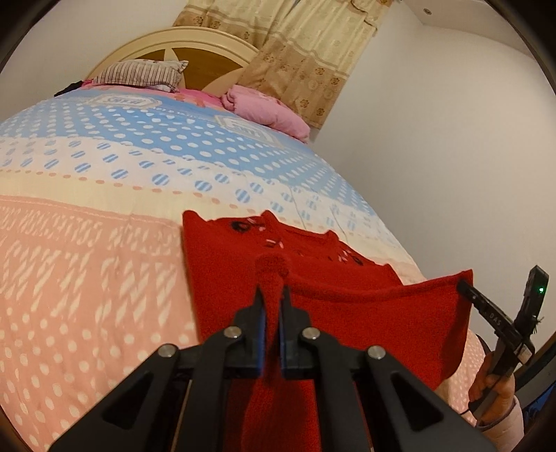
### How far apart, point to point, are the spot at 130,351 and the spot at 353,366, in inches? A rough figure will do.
approx. 6 inches

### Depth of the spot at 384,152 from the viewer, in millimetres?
approx. 1613 millimetres

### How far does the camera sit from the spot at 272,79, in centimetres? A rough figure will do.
approx. 129 centimetres

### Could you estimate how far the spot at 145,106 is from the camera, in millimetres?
approx. 582 millimetres

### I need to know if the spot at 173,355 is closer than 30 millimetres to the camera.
no

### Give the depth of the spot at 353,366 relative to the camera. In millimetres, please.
approx. 64 millimetres

